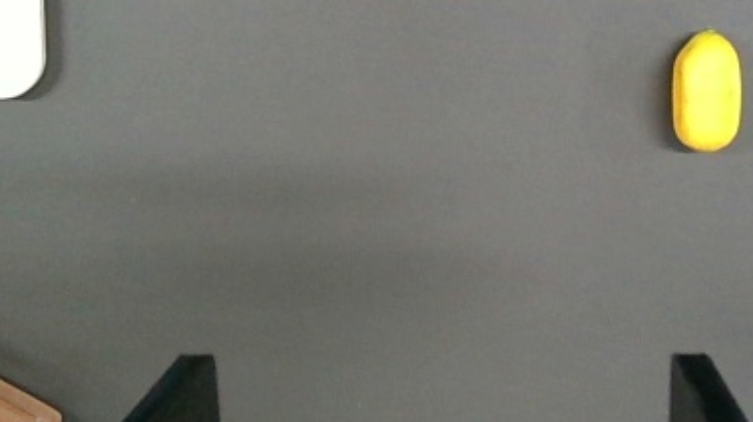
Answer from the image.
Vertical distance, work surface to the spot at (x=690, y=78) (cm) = 4
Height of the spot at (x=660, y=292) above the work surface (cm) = 0
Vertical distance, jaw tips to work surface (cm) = 43
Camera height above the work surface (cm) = 58
